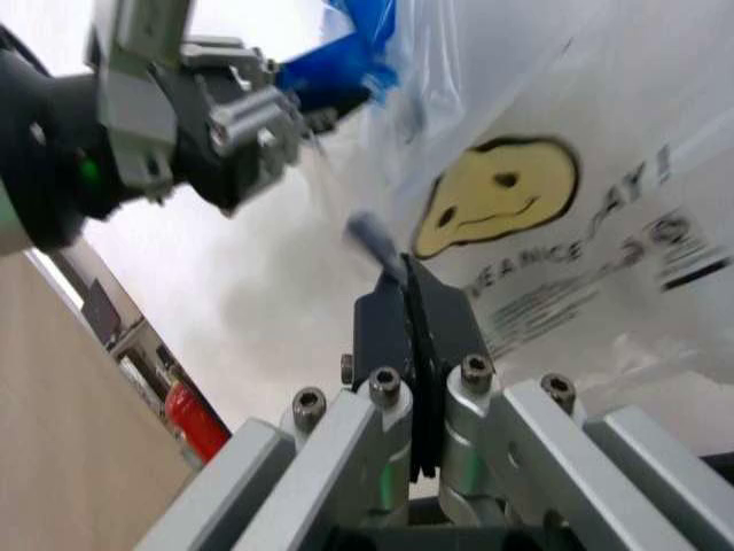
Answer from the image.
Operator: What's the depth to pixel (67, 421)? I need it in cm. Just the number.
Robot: 167.5
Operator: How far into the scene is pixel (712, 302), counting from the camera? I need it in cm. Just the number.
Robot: 36.0
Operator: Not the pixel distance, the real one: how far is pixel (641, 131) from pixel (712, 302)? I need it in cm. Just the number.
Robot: 15.2
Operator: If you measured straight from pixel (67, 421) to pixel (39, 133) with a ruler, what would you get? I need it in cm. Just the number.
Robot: 200.8
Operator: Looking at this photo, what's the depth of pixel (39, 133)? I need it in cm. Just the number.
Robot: 16.2
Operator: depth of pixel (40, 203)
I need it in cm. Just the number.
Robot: 16.6
